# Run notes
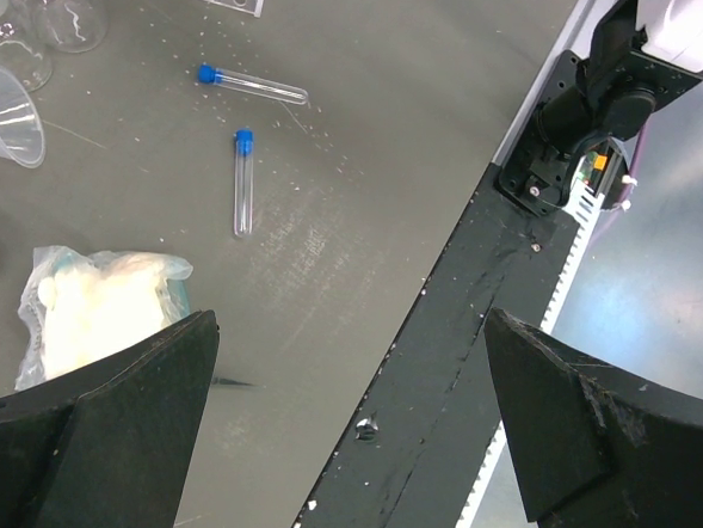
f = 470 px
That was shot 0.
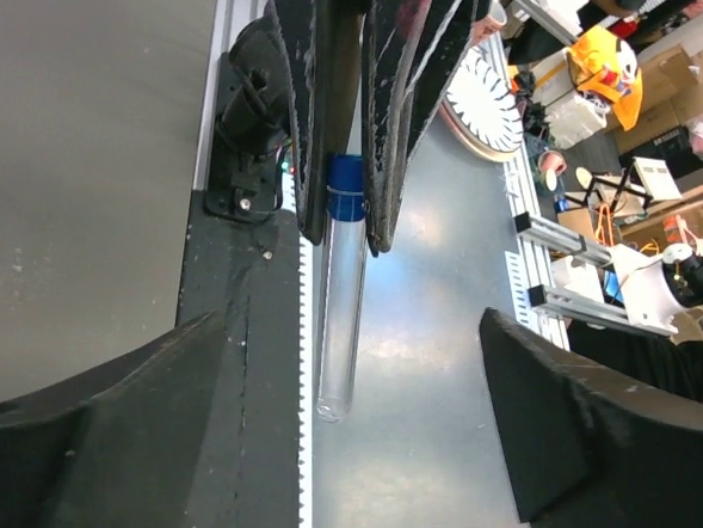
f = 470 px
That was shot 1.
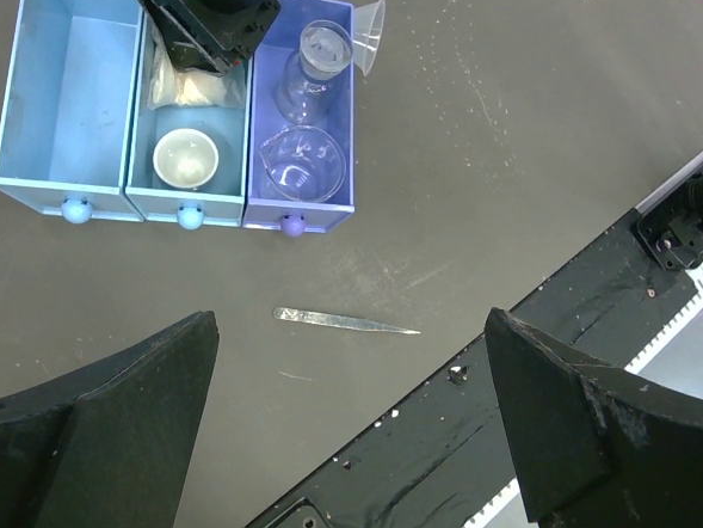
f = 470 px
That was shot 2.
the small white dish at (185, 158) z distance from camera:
34.3 cm
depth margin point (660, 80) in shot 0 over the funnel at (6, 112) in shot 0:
5.3 cm
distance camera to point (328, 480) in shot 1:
40.8 cm
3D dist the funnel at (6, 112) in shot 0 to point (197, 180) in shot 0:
12.4 cm
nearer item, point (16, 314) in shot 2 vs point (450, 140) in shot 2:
point (16, 314) in shot 2
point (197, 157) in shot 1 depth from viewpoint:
44.3 cm
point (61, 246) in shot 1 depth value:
34.5 cm
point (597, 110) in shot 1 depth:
287.2 cm
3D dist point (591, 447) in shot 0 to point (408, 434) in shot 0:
30.2 cm
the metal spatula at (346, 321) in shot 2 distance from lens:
39.5 cm
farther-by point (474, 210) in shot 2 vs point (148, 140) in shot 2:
10.3 cm
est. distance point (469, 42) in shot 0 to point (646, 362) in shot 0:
36.6 cm
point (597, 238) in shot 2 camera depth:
47.6 cm
